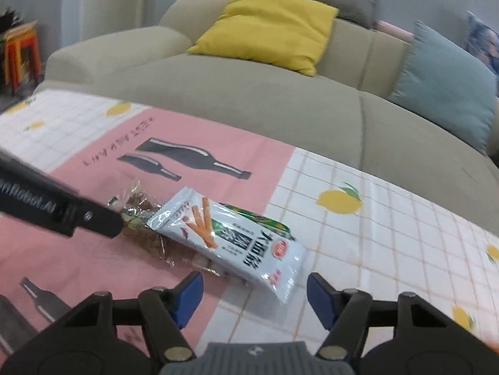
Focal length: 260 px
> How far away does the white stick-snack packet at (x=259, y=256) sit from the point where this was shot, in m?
Approximately 0.223 meters
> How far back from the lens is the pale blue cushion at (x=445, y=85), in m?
Approximately 0.701 meters
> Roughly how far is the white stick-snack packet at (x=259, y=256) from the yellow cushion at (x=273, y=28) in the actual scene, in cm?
Approximately 86.4 centimeters
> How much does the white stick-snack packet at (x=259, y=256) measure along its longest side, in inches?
Approximately 5.4 inches
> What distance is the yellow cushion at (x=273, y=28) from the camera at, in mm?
Approximately 749 millimeters
